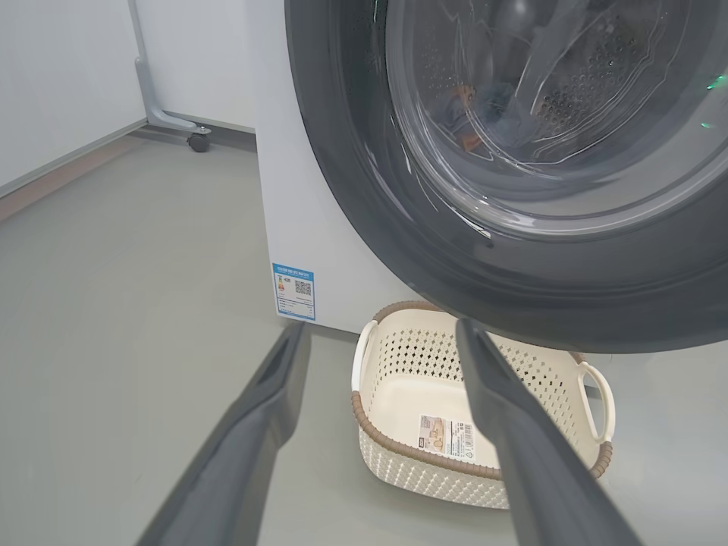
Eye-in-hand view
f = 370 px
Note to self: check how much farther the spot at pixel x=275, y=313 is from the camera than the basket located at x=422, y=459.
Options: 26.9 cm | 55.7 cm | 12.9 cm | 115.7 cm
26.9 cm
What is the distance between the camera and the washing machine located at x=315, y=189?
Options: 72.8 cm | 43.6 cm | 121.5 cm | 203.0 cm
43.6 cm
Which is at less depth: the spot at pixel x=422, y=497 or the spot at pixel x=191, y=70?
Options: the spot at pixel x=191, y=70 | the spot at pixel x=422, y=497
the spot at pixel x=422, y=497
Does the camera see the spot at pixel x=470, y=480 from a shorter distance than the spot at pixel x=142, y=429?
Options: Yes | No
Yes
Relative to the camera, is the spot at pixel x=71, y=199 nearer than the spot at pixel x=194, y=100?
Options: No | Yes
Yes
